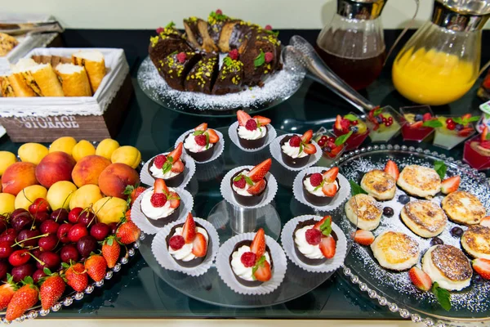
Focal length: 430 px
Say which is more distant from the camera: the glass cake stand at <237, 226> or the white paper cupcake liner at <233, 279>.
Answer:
Looking at the glass cake stand at <237, 226> and the white paper cupcake liner at <233, 279>, the one further back is the glass cake stand.
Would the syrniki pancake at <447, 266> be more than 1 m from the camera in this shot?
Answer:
no
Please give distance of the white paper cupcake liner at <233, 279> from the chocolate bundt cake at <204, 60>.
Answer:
The straight-line distance between the white paper cupcake liner at <233, 279> and the chocolate bundt cake at <204, 60> is 0.361 m.
